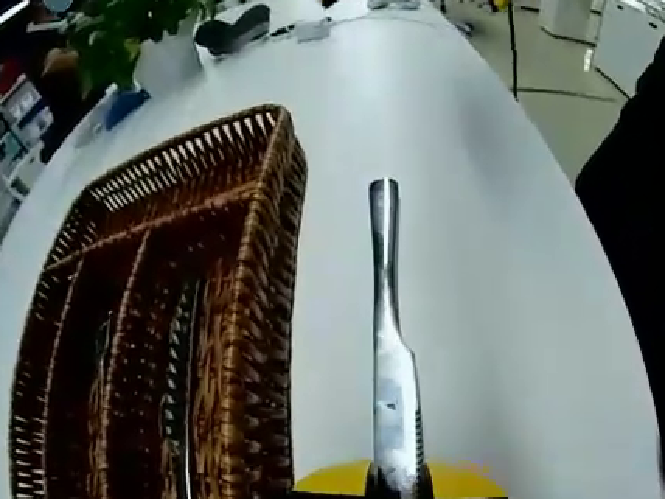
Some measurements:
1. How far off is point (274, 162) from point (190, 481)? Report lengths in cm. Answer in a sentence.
From point (190, 481) to point (274, 162) it is 18.0 centimeters.
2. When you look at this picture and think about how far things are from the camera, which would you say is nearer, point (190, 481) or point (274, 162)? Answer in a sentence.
Checking point (190, 481) against point (274, 162), the one with less depth is point (190, 481).
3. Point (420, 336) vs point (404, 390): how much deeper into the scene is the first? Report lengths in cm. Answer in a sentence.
The additional distance from the camera to point (420, 336), beyond point (404, 390), is 2.4 centimeters.
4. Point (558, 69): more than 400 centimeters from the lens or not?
no
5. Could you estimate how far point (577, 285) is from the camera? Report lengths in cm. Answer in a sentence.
The camera is separated from point (577, 285) by 14.3 centimeters.
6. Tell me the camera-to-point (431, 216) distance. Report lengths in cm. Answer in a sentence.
Seen from the camera, point (431, 216) lies at a depth of 19.3 centimeters.
